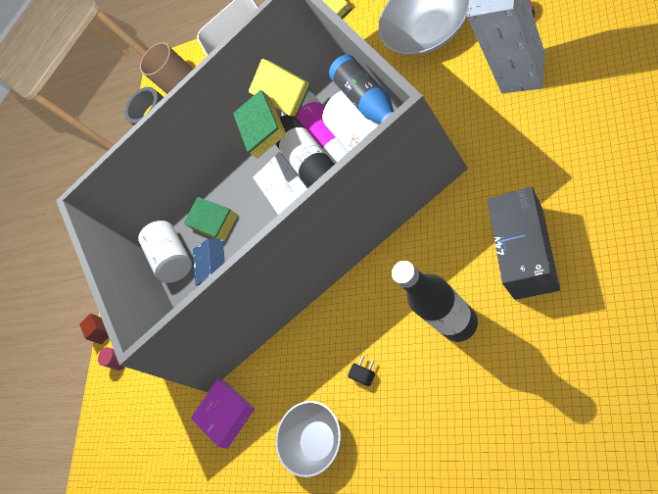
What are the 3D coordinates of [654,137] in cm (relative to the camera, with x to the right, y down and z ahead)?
(47.7, -16.0, 97.6)

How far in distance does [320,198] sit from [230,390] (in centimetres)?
38.7

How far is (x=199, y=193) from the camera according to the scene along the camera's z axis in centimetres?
137.1

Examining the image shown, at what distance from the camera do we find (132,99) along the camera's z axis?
1.52 metres

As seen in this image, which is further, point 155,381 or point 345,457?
point 155,381

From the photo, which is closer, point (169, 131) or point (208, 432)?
point (208, 432)

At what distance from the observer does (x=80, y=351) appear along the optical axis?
7.893ft

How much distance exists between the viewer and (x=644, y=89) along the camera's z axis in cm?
101.0

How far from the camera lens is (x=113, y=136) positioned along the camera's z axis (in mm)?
2793

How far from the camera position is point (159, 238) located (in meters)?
1.27

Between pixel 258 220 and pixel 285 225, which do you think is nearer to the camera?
pixel 285 225

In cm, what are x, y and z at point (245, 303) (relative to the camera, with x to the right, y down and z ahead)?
(-13.4, 9.0, 105.1)

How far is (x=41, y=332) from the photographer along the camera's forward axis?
254.3 centimetres

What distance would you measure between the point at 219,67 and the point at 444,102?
1.336 feet

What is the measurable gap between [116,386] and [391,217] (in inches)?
25.24

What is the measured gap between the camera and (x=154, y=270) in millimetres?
1257

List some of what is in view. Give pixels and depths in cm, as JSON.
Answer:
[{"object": "sponge", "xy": [280, 87], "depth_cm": 116.5}, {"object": "charger", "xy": [361, 372], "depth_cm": 102.8}, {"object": "cylinder", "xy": [109, 359], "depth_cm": 126.1}, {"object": "box", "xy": [523, 244], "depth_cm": 92.7}]

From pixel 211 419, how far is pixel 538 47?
32.08 inches
